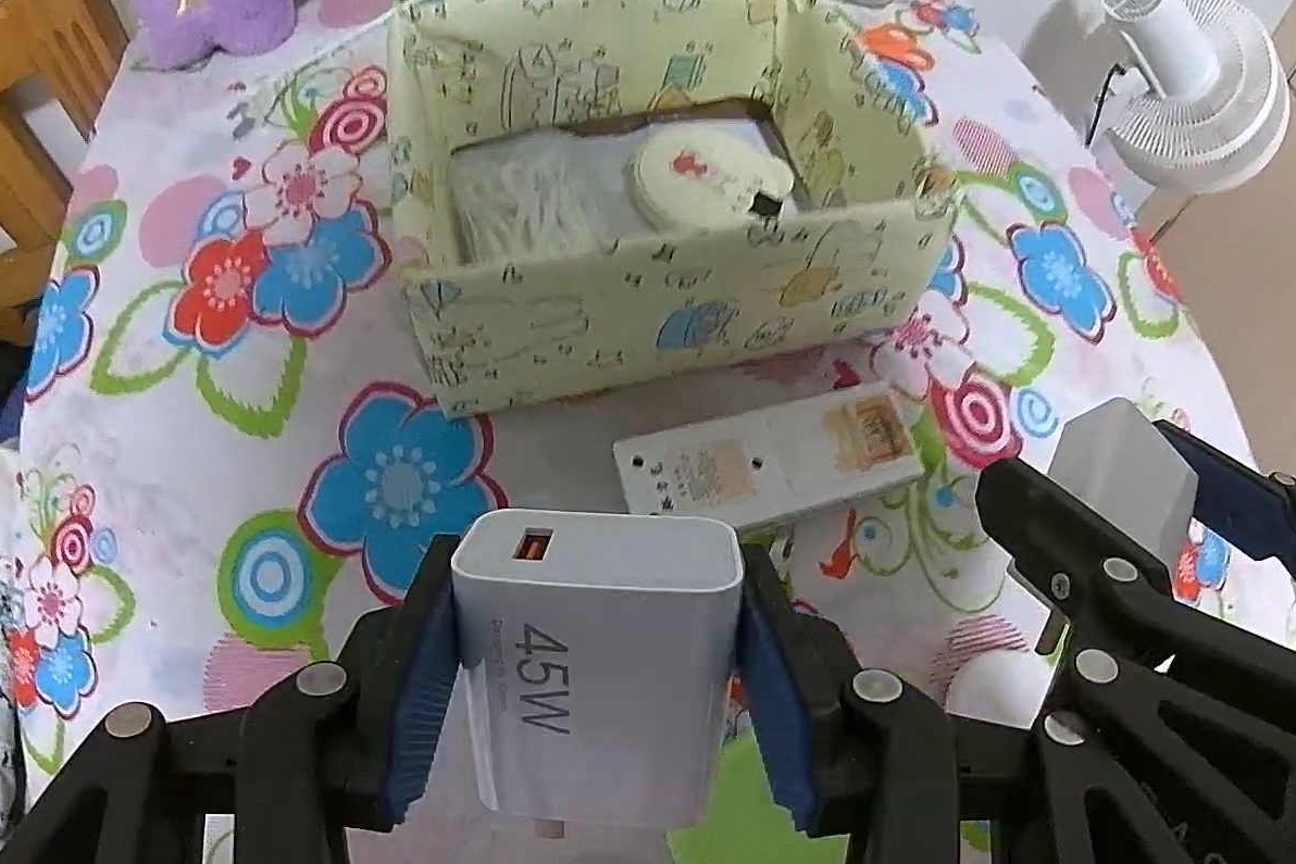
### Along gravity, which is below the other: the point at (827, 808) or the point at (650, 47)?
Of the point at (827, 808) and the point at (650, 47), the point at (650, 47) is lower.

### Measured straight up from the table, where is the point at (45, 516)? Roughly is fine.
The point at (45, 516) is 0.00 m above the table.

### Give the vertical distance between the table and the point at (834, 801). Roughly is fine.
Relative to the table, the height of the point at (834, 801) is 0.18 m.

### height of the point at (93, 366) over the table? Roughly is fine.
The point at (93, 366) is 0.00 m above the table.

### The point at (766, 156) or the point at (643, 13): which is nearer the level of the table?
The one that's lower is the point at (766, 156).

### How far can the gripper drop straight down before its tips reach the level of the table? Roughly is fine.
The fingertips are 0.12 m off the table.

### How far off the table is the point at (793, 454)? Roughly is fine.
Relative to the table, the height of the point at (793, 454) is 0.02 m.

